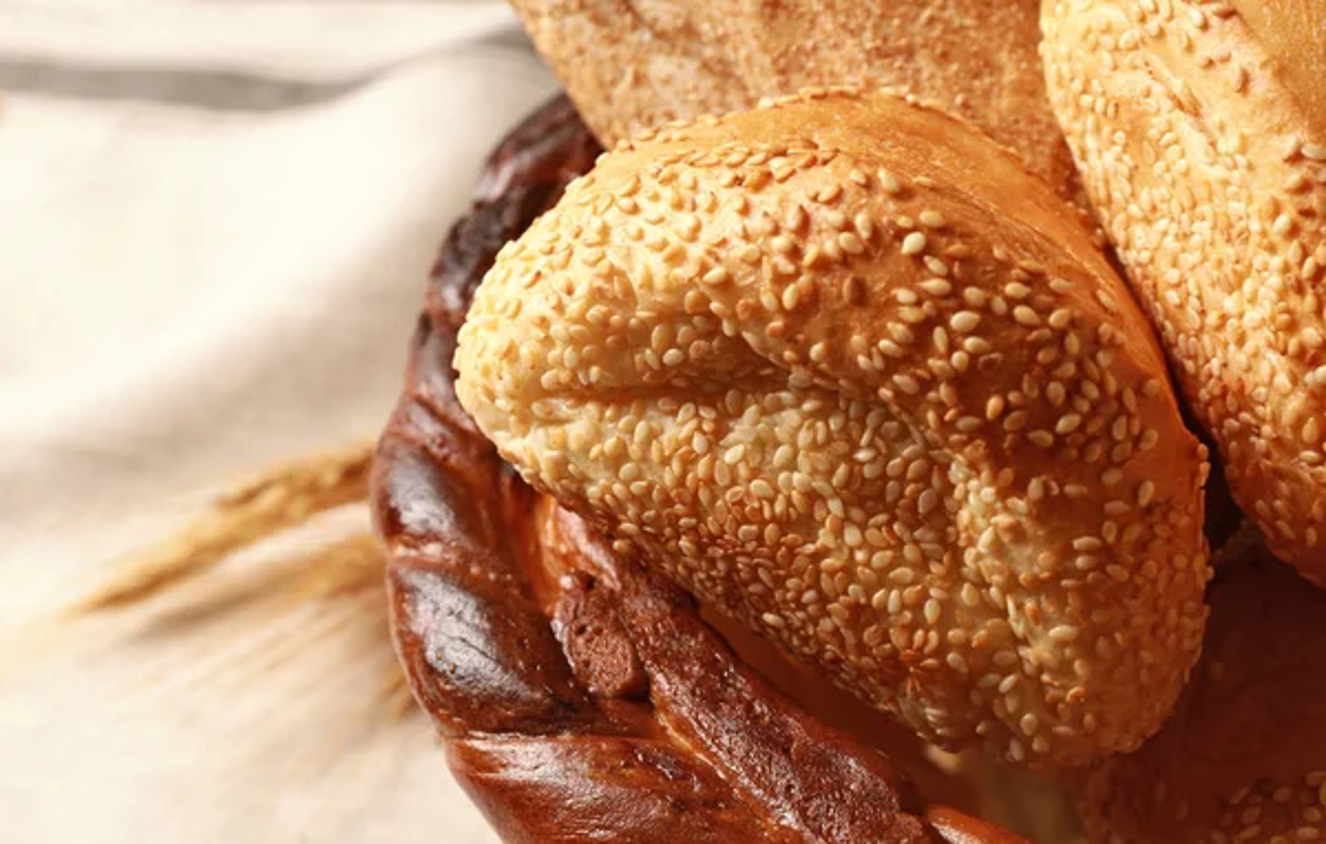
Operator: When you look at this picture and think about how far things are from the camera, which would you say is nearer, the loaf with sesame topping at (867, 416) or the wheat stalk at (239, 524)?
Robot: The loaf with sesame topping is closest.
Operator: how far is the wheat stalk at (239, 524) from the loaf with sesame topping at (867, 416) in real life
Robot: Close to 16.0 cm.
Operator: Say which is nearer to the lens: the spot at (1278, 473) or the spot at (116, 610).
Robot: The spot at (1278, 473), by the look of it.
